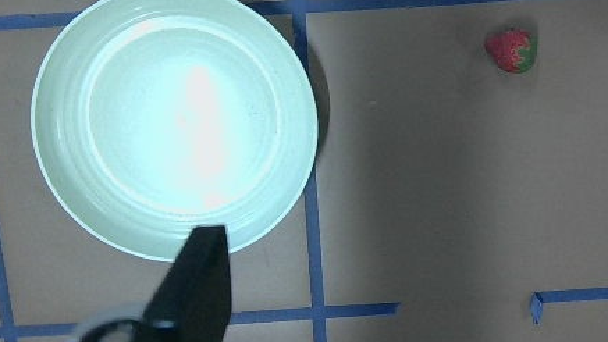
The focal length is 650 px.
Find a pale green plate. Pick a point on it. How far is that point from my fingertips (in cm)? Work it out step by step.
Where the fingertips would meet: at (422, 243), depth ≈ 15.9 cm
Pale green plate: at (174, 123), depth ≈ 46.7 cm
Forward = object depth − fingertip depth = 46.7 − 15.9 = 30.8 cm
Right of the fingertips ≈ -15.5 cm
Down from the fingertips ≈ -1.2 cm
Total distance = √(forward² + right² + down²) = √(30.8² + (-15.5)² + (-1.2)²) = 34.5 cm
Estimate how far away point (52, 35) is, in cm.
45.8
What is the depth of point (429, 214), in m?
0.492
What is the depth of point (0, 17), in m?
0.455
